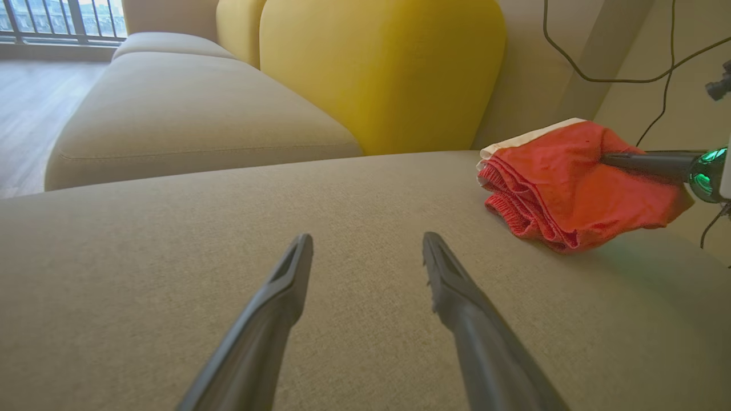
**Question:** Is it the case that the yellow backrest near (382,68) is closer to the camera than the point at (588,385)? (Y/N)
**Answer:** N

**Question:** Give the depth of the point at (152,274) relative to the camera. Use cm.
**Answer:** 18.3 centimetres

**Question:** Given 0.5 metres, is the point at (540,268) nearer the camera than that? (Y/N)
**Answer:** Y

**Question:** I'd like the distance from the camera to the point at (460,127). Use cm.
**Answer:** 72.6 centimetres

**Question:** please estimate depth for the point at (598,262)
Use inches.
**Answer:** 11.8 inches

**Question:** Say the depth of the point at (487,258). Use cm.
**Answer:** 26.2 centimetres

